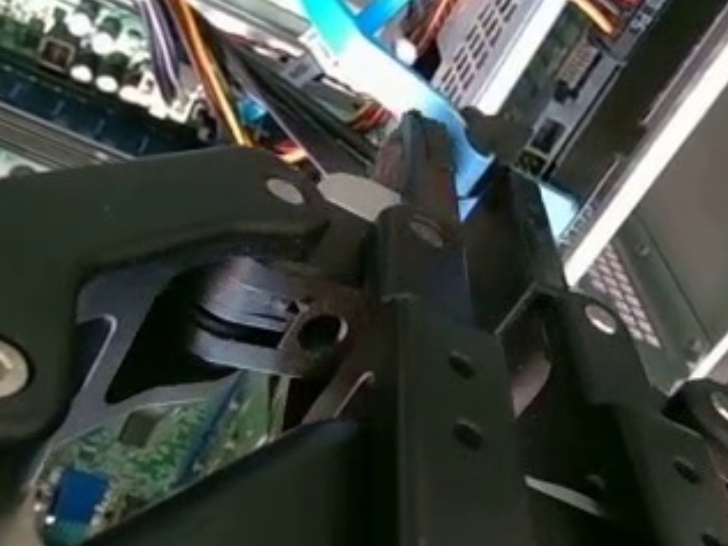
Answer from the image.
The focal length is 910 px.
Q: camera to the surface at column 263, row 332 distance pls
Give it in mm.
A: 110 mm.
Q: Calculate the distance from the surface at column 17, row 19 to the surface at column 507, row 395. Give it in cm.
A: 28 cm.
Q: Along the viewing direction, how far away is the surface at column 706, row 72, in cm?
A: 19 cm.
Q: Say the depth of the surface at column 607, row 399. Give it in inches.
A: 4 in.
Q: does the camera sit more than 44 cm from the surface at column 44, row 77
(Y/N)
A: N.
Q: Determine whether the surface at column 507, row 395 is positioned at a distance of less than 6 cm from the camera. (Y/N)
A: N.
